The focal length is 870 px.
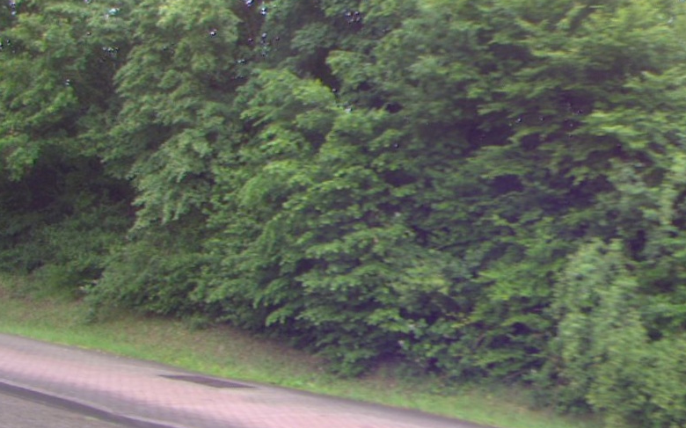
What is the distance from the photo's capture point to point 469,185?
1699cm

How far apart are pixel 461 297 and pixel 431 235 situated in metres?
2.01

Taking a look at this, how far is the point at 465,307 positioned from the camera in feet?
59.1

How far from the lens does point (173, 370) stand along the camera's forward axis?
60.5ft

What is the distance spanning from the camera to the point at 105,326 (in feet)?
79.9

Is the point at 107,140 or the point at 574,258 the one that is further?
the point at 107,140

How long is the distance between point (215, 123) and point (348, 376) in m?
6.97

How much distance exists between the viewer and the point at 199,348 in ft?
71.2

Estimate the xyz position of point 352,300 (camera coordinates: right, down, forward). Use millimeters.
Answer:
(208, 1673, 17733)

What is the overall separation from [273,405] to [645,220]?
23.5 ft

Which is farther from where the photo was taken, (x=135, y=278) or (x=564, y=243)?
(x=135, y=278)

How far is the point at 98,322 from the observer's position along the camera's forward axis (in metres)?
24.6

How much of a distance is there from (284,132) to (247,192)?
1.44 metres

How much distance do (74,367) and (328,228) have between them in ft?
18.1

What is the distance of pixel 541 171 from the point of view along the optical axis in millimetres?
15922

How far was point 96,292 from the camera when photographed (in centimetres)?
2429

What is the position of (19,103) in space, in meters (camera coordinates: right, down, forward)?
(-8.12, -2.61, 24.12)

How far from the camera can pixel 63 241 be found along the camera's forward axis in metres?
25.2

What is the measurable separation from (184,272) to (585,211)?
10513mm

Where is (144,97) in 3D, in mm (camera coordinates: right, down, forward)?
(-4719, -2627, 22627)

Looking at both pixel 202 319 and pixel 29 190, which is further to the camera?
pixel 29 190

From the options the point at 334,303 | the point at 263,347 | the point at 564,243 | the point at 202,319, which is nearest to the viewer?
the point at 564,243

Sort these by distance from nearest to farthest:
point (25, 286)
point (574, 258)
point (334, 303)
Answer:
point (574, 258) → point (334, 303) → point (25, 286)
